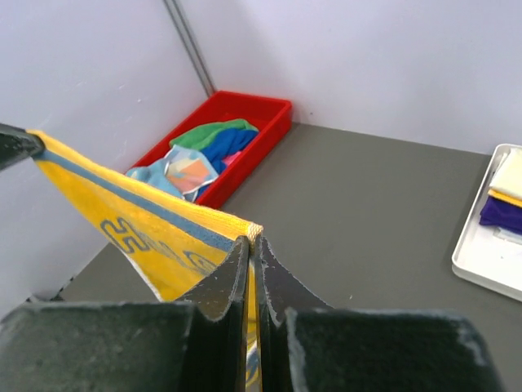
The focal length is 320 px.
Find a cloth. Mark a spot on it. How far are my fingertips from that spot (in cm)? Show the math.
Where the fingertips would meet: at (252, 242), depth: about 14.9 cm
Cloth: at (200, 136), depth: about 91.5 cm
Forward = object depth - fingertip depth = 91.5 - 14.9 = 76.6 cm
Right of the fingertips: about -17.0 cm
Down from the fingertips: about -19.7 cm
Total distance = sqrt(forward^2 + right^2 + down^2) = sqrt(76.6^2 + (-17.0)^2 + (-19.7)^2) = 80.9 cm
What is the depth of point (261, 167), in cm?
82.1
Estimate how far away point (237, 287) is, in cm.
8.8
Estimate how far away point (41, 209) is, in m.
0.731
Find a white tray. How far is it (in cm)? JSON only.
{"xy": [486, 260], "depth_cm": 48.8}
